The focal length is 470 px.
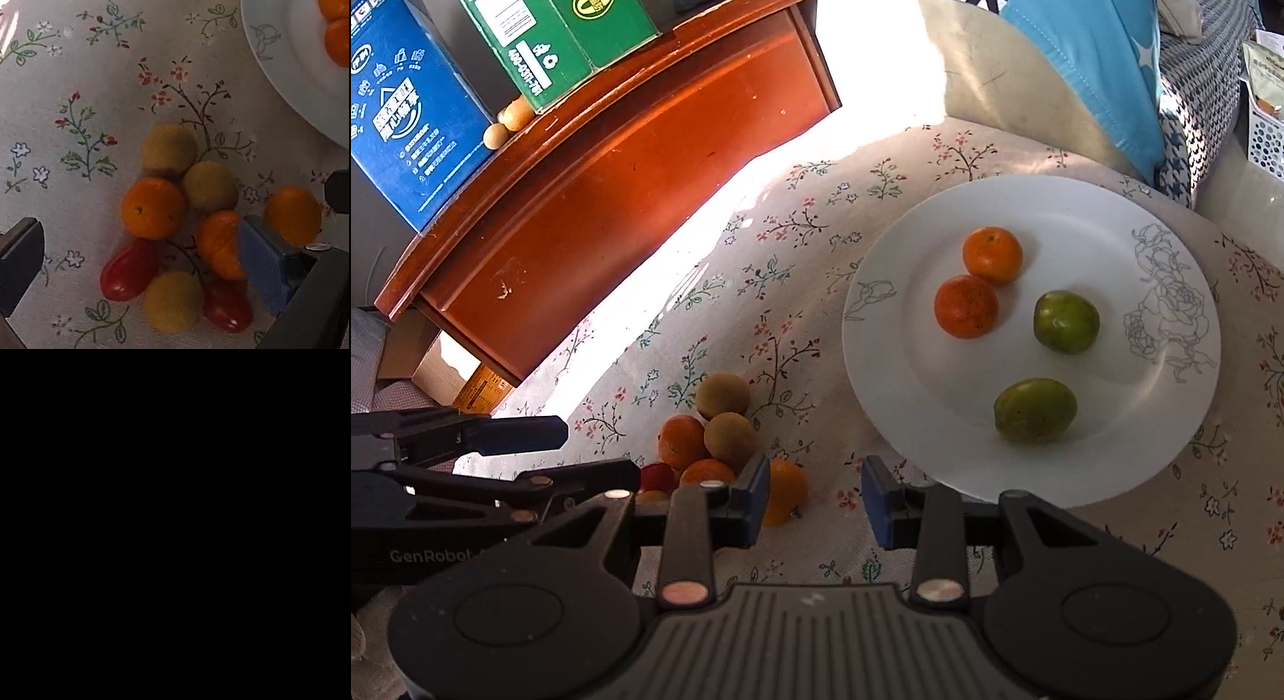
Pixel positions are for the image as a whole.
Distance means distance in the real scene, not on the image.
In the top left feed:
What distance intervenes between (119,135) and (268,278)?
0.475 ft

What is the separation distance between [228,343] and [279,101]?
142mm

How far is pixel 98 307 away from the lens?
0.20 metres

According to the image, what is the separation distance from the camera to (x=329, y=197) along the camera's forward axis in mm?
197

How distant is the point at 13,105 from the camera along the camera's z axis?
0.804ft

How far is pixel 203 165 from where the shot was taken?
0.22 m

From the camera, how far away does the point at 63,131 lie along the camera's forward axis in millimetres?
241

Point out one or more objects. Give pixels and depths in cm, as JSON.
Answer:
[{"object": "flowery worktop", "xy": [29, 57], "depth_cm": 26.1}]

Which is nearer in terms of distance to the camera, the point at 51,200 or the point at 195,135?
the point at 51,200

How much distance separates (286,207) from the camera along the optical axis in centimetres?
21.3

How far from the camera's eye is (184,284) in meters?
0.19

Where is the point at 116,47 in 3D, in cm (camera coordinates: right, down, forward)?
(-3.5, -7.6, 27.2)

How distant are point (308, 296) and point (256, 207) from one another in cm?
15.6

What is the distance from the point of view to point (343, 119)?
0.26m

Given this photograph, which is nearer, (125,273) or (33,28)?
(125,273)

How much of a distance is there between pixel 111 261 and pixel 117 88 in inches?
4.09

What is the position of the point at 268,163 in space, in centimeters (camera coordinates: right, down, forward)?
(5.1, -0.5, 25.2)
